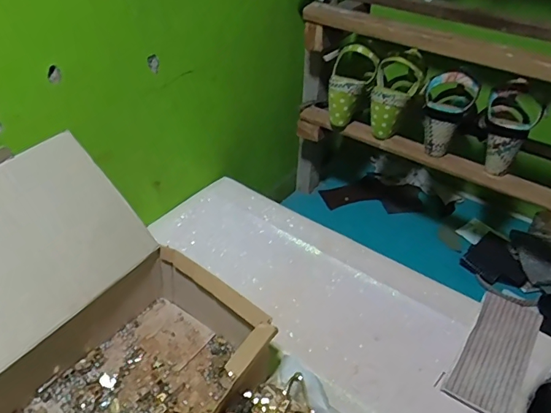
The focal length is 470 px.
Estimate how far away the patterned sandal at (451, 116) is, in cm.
78.5
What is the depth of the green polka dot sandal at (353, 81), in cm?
85.1
